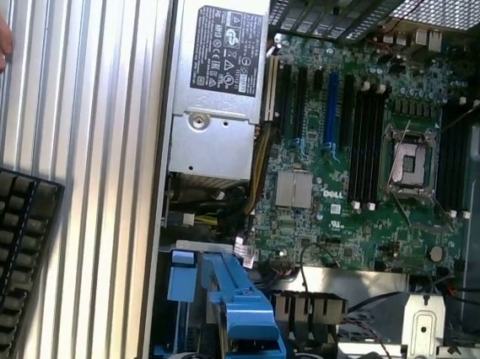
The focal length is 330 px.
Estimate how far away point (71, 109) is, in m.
0.40
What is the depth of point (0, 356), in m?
0.35
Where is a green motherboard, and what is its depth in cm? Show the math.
Pixel: (410, 236)
Edge pixels: (355, 269), (374, 44)
Span in the image = sqrt((374 - 355)^2 + (269 - 44)^2) = 226 px
True span ≈ 28.6 cm
Depth = focal length * true span / span in the image = 330 * 28.6 / 226 = 41.8 cm
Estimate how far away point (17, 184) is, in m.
0.35
